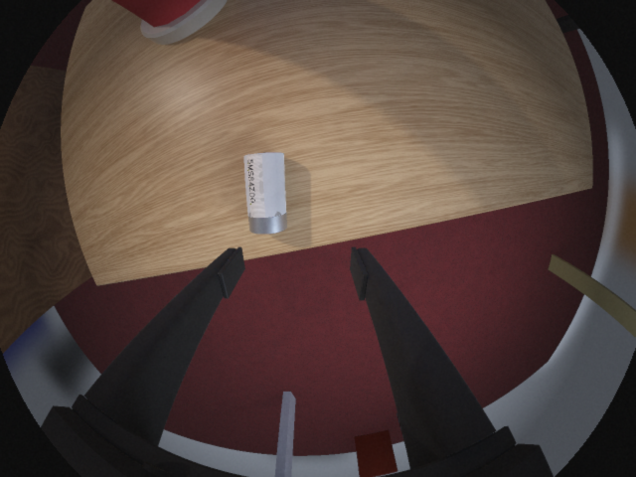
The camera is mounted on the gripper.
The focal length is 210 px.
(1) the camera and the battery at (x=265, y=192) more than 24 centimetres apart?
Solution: no
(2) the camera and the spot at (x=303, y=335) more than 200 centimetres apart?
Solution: no
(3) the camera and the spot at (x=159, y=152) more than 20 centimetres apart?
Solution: no
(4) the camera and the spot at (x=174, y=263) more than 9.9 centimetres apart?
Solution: yes
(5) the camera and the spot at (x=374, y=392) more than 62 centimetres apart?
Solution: yes
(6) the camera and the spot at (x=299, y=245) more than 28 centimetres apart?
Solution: no
